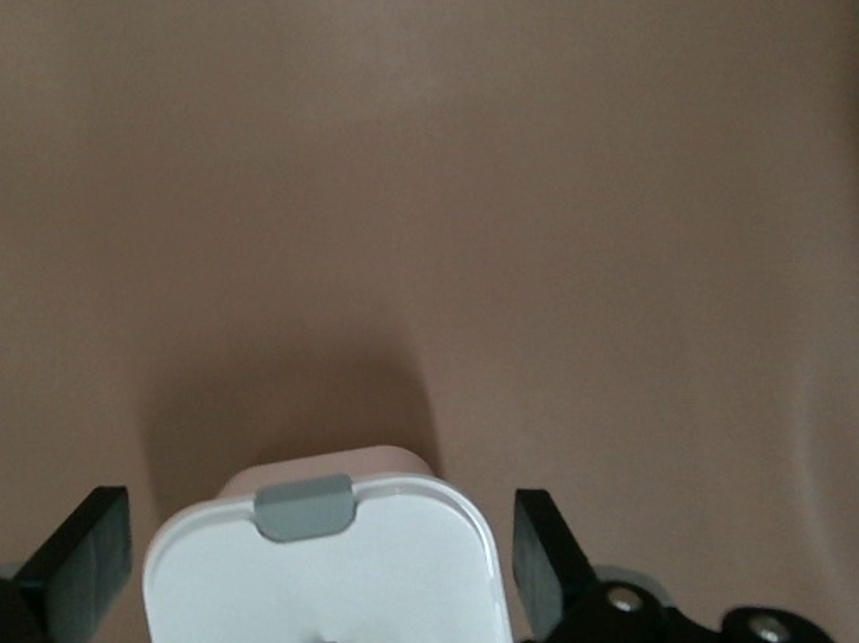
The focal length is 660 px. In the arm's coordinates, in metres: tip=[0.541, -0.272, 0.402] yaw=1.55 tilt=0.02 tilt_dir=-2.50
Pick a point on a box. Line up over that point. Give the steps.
Box: pixel (324, 591)
Going straight down, the gripper lands at: (357, 314)
Offset right in the picture: about -0.022 m
Offset up in the picture: about -0.166 m
Picture right, in the arm's axes = (cos(yaw), sin(yaw)) = (cos(1.55), sin(1.55)) = (0.021, 1.000)
Picture up, in the arm's axes = (-sin(yaw), cos(yaw)) = (-1.000, 0.021)
Move = offset right * picture right + offset up * picture up = -0.022 * (0.021, 1.000) + (-0.166) * (-1.000, 0.021) = (0.166, -0.025) m
Target = tip + move = (0.541, -0.272) + (0.166, -0.025) = (0.707, -0.297) m
Length of the move = sqrt(0.166^2 + (-0.025)^2) = 0.168 m
Lined up to begin with (within 0.02 m)? 0.168 >= 0.02, so no
